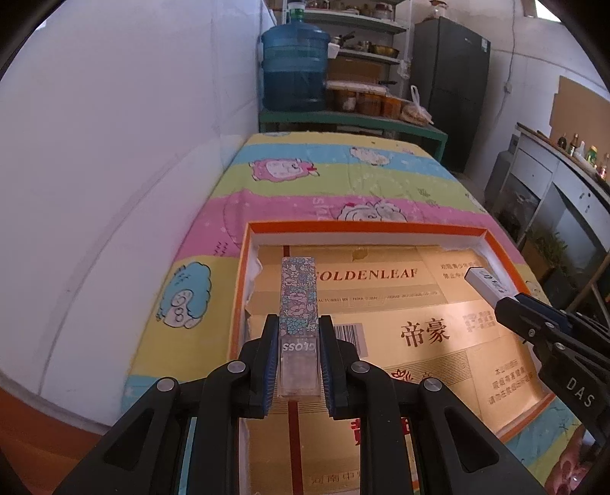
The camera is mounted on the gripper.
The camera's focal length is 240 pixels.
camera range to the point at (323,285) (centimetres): 20.9
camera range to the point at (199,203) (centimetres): 30.7
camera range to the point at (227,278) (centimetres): 21.4
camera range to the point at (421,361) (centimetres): 15.5
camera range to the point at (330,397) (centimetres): 6.6
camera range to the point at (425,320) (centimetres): 18.1
